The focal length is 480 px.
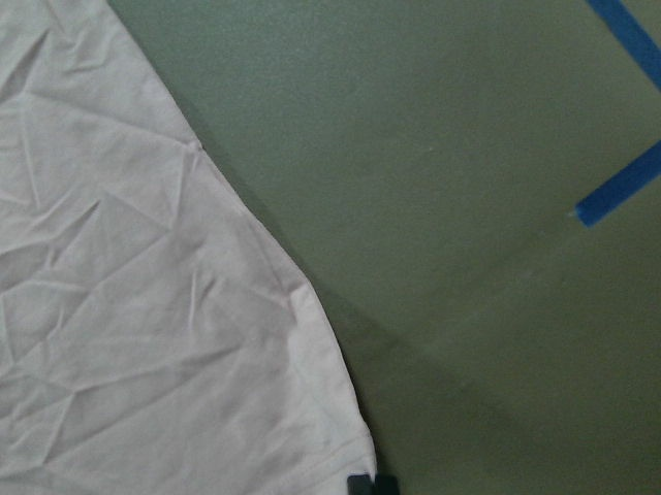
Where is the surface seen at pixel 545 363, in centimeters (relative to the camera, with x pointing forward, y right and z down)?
(17.9, 8.0, 4.4)

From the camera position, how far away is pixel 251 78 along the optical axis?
0.624 feet

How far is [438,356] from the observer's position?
181 mm

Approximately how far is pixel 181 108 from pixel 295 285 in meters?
0.084

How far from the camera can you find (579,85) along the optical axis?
0.601 feet

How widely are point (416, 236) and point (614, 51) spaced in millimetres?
104

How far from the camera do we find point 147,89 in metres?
0.192

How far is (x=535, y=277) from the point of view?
180mm

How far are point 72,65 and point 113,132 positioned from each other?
0.110 feet

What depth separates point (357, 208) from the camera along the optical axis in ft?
0.608

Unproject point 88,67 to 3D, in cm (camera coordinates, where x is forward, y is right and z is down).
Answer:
(19.4, -9.9, -7.3)

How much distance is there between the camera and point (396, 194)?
18.5cm

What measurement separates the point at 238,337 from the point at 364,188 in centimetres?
7.6

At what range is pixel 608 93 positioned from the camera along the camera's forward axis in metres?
0.182

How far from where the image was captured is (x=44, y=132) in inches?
7.63

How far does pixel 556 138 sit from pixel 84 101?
18.7cm

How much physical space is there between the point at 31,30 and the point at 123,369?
145 millimetres

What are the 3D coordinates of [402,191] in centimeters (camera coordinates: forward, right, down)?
(18.5, 2.7, -2.1)
